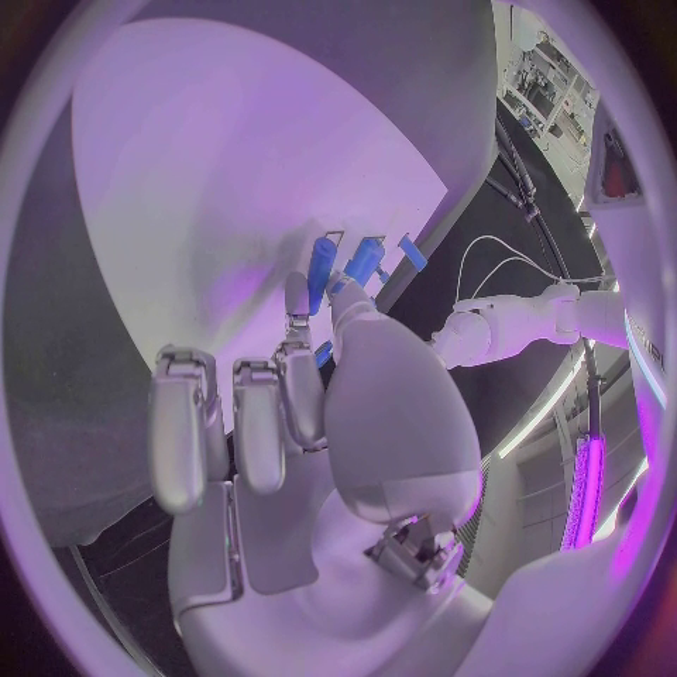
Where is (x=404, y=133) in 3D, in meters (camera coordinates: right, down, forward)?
(0.053, -0.120, 0.102)

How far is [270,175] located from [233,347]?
0.110 m

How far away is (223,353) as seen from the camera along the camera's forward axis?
13.6cm

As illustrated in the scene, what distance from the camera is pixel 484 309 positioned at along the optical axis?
31.9 centimetres

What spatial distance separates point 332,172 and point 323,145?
0.017 metres

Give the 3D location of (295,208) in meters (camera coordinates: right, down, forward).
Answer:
(-0.020, -0.057, 0.094)

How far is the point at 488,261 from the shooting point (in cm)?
53.9

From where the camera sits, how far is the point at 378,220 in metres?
0.168

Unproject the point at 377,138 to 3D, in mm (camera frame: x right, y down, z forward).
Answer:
(29, -101, 93)

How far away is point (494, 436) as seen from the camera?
827 millimetres

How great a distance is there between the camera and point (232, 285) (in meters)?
0.099

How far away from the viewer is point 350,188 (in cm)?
11.1

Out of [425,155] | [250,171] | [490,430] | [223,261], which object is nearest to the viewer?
[250,171]

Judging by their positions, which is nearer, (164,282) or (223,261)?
(164,282)

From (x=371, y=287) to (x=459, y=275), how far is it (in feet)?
1.795

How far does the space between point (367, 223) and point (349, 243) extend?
39 millimetres

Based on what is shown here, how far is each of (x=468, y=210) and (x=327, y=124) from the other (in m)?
0.737

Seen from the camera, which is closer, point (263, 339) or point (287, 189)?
point (287, 189)

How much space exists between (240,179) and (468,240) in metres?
0.778

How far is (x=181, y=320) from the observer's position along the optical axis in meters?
0.084

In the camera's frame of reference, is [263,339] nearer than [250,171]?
No

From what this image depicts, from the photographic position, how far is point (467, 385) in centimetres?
85.9

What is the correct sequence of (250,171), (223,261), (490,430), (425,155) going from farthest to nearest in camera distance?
1. (490,430)
2. (425,155)
3. (223,261)
4. (250,171)
